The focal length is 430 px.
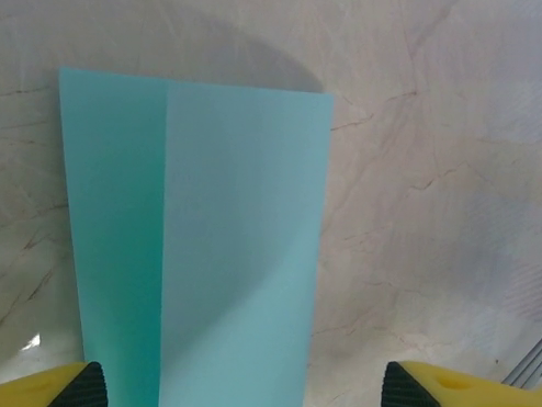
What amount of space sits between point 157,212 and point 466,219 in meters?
0.251

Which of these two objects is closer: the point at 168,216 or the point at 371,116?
the point at 168,216

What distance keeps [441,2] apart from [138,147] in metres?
0.175

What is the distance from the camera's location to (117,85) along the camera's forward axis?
8.3 centimetres

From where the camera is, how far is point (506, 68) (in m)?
0.278

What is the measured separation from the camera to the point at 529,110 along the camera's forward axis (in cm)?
33.1

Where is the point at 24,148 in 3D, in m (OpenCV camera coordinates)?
(-0.052, -0.012, 0.087)

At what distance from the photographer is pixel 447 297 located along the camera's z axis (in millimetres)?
295

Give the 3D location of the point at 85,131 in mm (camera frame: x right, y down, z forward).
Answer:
(-38, -15, 87)

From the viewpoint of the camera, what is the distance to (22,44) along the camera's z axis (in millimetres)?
83

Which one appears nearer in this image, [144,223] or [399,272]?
[144,223]

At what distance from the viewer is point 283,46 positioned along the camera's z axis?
0.136 m

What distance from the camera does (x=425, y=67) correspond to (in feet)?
0.669

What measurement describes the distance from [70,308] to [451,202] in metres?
0.225

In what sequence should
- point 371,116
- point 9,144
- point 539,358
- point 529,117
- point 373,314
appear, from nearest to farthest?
point 9,144 < point 371,116 < point 373,314 < point 529,117 < point 539,358

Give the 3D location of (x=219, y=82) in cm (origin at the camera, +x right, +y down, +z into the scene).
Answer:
(-1.4, -3.4, 12.1)

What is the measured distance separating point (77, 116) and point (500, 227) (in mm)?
341

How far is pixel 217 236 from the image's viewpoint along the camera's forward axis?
0.339 feet

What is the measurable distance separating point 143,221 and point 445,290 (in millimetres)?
252

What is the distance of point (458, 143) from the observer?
0.818 ft

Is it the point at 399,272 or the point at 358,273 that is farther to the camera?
the point at 399,272

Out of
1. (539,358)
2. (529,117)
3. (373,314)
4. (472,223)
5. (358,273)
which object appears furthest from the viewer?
(539,358)

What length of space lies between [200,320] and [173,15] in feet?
0.248
